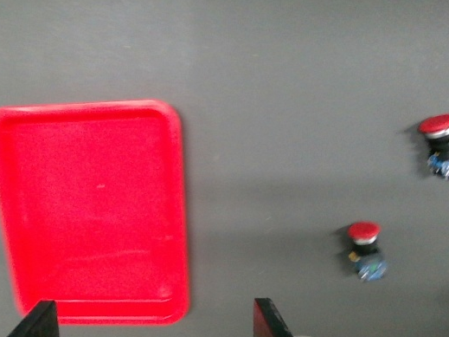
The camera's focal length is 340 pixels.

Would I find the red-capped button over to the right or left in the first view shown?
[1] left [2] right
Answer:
[2]
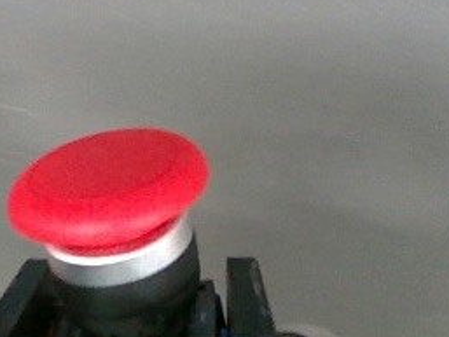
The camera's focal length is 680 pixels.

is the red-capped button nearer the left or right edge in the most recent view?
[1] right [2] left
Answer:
[2]
